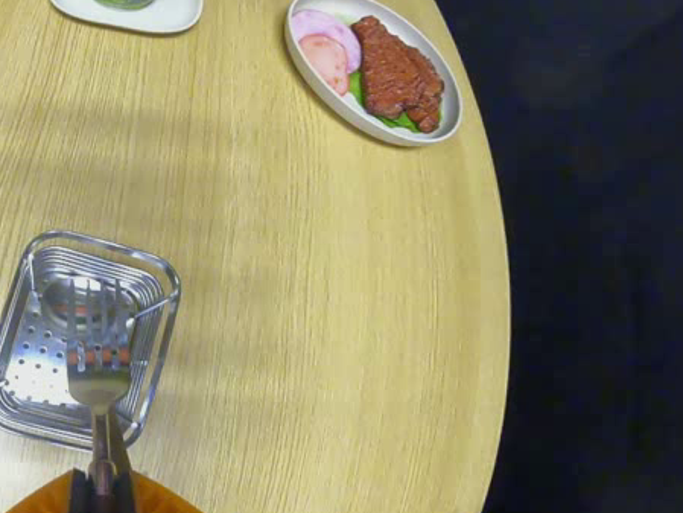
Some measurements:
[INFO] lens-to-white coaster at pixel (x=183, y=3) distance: 37.4cm
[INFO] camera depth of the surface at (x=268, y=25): 42.0cm
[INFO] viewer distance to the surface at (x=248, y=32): 40.5cm
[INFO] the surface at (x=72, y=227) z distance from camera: 27.9cm
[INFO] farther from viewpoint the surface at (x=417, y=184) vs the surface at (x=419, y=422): The surface at (x=417, y=184)
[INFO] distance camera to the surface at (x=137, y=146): 31.8cm
